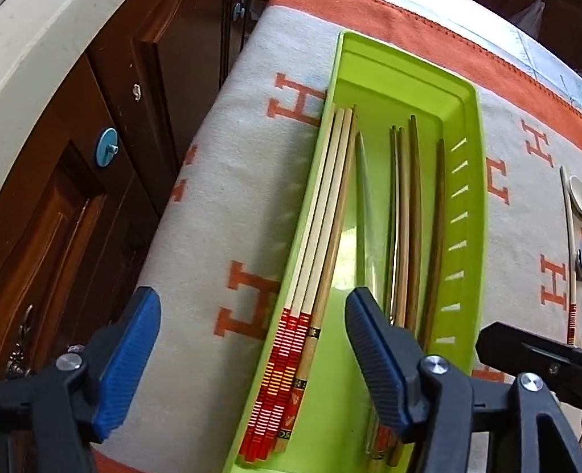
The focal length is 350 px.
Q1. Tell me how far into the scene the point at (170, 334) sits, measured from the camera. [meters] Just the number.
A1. 0.19

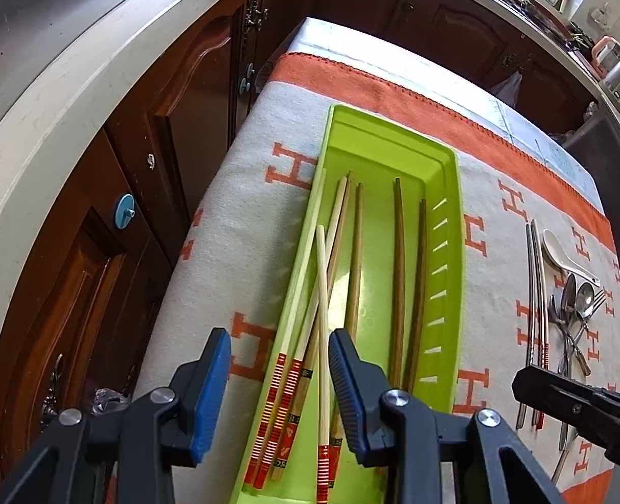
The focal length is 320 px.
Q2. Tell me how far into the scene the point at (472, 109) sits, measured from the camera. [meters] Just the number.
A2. 0.38

